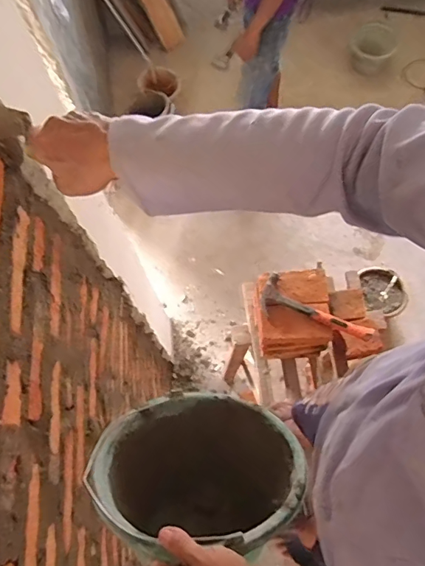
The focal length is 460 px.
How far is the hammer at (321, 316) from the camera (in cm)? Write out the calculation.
Edges: (265, 282), (367, 340)
Actual size across the view ~ 31.2 cm
Apparent size = sqrt((367 - 265)**2 + (340 - 282)**2) = 117 px
Depth = focal length * actual size / apparent size = 460 * 31.2 / 117 = 122.7 cm
